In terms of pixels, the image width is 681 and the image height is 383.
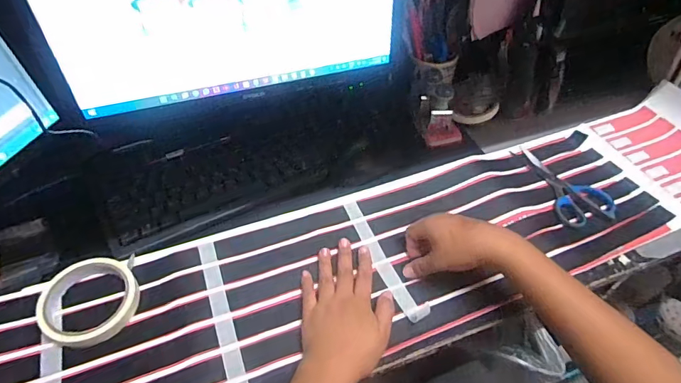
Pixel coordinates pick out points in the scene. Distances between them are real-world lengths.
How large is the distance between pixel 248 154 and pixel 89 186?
190 millimetres

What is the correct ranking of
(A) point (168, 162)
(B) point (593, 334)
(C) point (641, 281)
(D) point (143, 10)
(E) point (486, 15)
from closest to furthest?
1. (B) point (593, 334)
2. (D) point (143, 10)
3. (A) point (168, 162)
4. (E) point (486, 15)
5. (C) point (641, 281)

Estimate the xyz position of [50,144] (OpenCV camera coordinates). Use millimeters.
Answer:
(-325, -53, 492)

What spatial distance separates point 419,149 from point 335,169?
0.136 metres

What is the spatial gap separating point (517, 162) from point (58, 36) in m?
0.607

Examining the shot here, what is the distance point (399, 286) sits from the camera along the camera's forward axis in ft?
1.638

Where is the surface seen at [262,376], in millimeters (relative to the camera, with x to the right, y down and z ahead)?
(-78, 186, 436)

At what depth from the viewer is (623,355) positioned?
36.6 cm

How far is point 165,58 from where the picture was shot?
0.520 meters

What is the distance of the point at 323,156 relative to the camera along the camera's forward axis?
605 millimetres

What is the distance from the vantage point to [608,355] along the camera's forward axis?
370 millimetres

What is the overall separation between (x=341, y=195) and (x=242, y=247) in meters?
0.153

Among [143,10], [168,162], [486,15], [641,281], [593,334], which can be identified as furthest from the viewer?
[641,281]

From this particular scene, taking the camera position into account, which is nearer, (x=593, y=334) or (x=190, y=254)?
(x=593, y=334)

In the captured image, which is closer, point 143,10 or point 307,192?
point 143,10

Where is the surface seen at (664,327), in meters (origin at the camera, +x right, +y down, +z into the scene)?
(0.808, 0.338, 1.047)

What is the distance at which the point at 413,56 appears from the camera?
2.135 feet

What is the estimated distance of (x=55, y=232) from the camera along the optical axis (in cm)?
49.8

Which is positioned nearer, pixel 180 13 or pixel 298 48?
pixel 180 13

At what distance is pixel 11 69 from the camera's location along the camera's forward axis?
467mm

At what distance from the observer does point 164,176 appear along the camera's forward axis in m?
0.549

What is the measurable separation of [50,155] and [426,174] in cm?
47.5

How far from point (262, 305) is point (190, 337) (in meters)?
0.083
